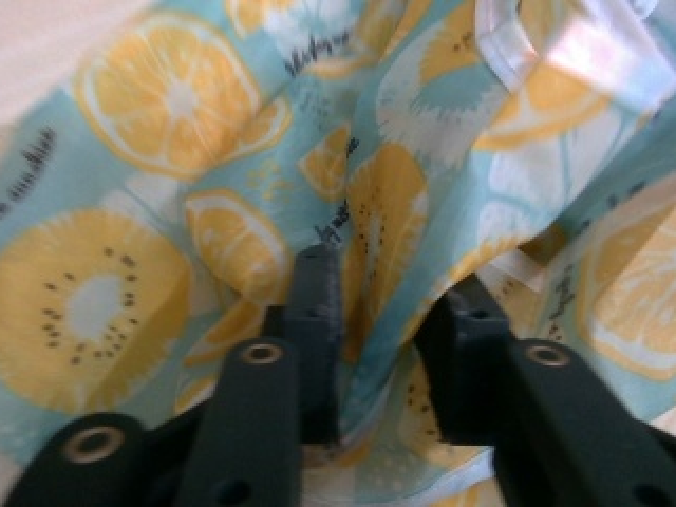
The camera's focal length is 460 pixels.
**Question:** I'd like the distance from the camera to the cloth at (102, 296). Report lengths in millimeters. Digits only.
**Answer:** 109

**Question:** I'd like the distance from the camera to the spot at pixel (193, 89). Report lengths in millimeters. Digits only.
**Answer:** 132

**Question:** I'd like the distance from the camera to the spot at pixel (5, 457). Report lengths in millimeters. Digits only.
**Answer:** 111

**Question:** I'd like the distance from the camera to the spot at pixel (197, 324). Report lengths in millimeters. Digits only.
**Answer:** 122

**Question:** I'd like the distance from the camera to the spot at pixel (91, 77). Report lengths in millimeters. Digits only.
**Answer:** 114

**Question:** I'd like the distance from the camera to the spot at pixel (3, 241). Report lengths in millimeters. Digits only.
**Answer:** 98

